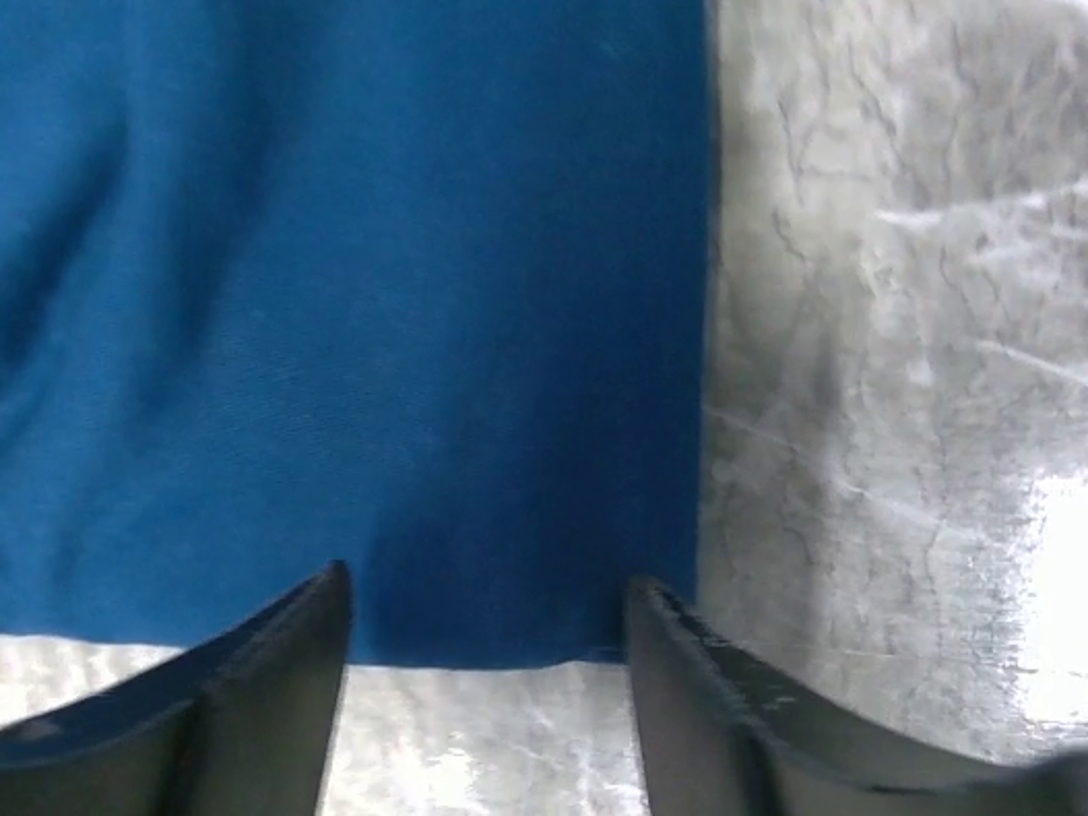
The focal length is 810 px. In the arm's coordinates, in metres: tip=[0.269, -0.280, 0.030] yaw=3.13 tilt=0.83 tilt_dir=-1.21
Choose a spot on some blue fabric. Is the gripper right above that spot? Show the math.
Blue fabric: at (254, 290)
Spot straight below the gripper: (505, 583)
Error right in the image: about -0.053 m
Error up in the image: about 0.056 m
Image right, in the arm's axes = (cos(yaw), sin(yaw)) = (cos(3.13), sin(3.13)) = (-1.000, 0.012)
Image up, in the arm's axes = (-sin(yaw), cos(yaw)) = (-0.012, -1.000)
Move = error right * image right + error up * image up = -0.053 * (-1.000, 0.012) + 0.056 * (-0.012, -1.000) = (0.052, -0.057) m
New position = tip + move = (0.269, -0.280) + (0.052, -0.057) = (0.321, -0.337) m
Distance to move = sqrt(0.052^2 + (-0.057)^2) = 0.077 m
Lined up (within 0.02 m)? 0.077 >= 0.02, so no
